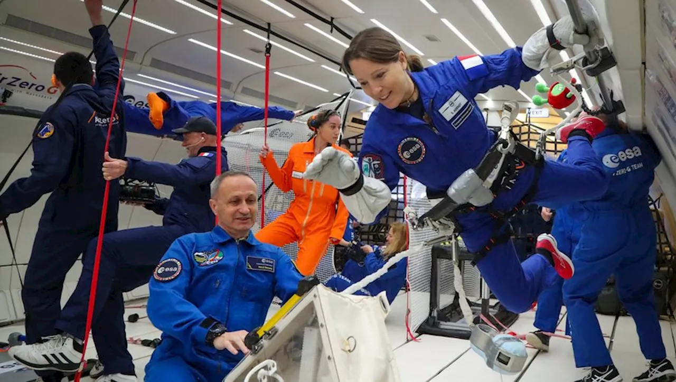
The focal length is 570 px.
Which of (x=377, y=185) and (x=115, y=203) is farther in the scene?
(x=115, y=203)

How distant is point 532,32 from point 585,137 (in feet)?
17.4

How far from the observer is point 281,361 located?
189 cm

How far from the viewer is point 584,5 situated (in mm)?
2377

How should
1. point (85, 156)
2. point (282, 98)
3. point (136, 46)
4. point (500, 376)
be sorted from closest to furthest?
point (85, 156)
point (500, 376)
point (136, 46)
point (282, 98)

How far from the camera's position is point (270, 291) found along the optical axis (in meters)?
2.42

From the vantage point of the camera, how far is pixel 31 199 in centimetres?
308

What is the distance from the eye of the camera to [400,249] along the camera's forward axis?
574 centimetres

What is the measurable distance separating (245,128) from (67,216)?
599cm

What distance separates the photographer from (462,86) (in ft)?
8.48

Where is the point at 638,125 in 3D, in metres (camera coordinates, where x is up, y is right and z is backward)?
(0.39, 1.80, -3.44)

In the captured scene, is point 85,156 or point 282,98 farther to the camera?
point 282,98

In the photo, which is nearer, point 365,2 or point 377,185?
point 377,185

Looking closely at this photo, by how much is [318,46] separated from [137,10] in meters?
3.26

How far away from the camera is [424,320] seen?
552 cm

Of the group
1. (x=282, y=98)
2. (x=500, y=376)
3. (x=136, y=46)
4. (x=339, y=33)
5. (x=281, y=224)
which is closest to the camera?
(x=500, y=376)

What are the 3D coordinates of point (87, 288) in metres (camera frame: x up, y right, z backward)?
(-0.54, -1.38, -3.16)

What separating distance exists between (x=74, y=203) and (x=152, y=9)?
3920mm

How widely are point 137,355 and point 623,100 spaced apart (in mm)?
3667

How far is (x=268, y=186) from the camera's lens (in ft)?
20.6

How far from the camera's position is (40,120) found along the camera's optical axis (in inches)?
122

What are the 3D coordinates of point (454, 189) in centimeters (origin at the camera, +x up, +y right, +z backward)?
(0, 49, -238)

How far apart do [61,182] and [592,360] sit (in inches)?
127
